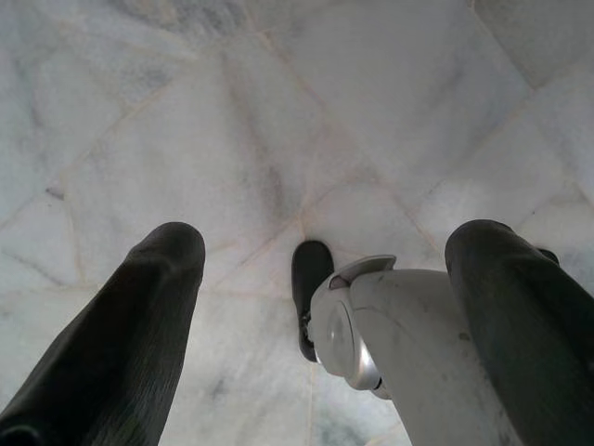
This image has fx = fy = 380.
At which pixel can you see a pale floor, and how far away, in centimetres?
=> 277,112, 59.6 centimetres
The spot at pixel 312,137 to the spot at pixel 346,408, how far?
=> That's roughly 44.0 centimetres.
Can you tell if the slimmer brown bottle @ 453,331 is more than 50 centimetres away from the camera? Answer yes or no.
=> This image doesn't seem to have a slimmer brown bottle in it.
